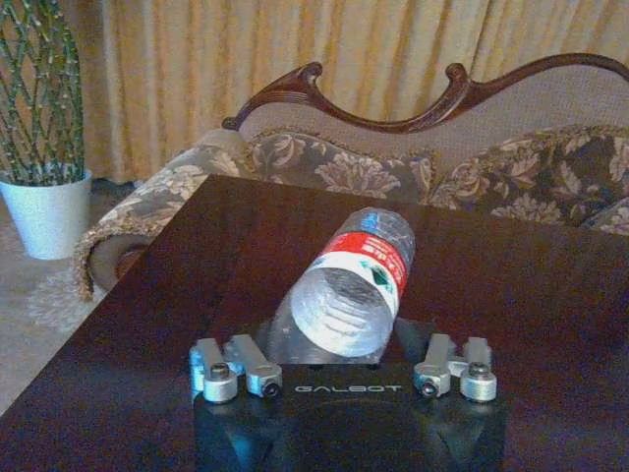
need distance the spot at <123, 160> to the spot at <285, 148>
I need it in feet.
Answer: 4.3
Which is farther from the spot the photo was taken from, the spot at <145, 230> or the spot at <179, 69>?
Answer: spot at <179, 69>
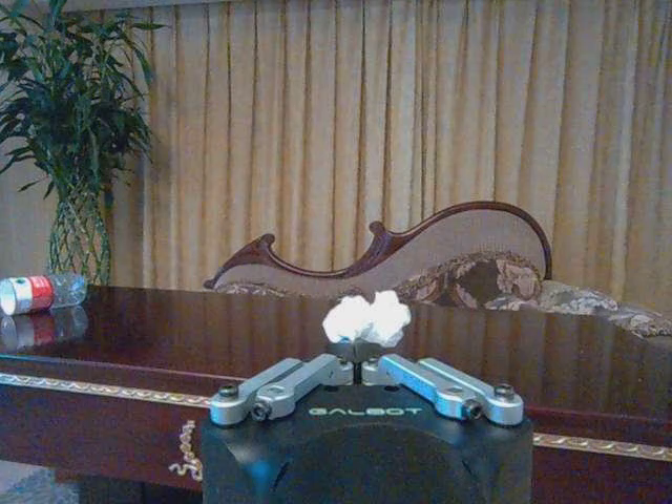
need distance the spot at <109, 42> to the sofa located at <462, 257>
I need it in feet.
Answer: 8.4
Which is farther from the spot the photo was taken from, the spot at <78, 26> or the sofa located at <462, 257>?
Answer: spot at <78, 26>
